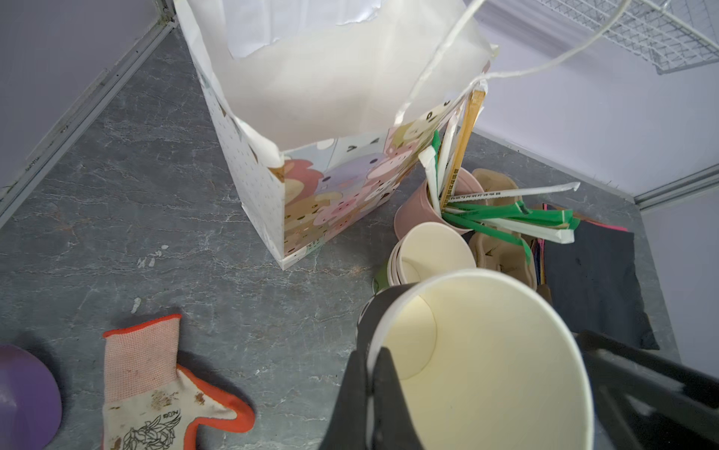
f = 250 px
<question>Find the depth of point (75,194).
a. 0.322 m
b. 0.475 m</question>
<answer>a. 0.322 m</answer>
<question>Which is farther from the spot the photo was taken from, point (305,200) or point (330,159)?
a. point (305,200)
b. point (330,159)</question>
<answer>a. point (305,200)</answer>
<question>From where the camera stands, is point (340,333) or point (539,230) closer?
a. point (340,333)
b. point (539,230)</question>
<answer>b. point (539,230)</answer>
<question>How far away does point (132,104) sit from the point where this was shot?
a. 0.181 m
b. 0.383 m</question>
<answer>b. 0.383 m</answer>
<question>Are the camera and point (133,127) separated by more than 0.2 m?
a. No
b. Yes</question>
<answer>b. Yes</answer>
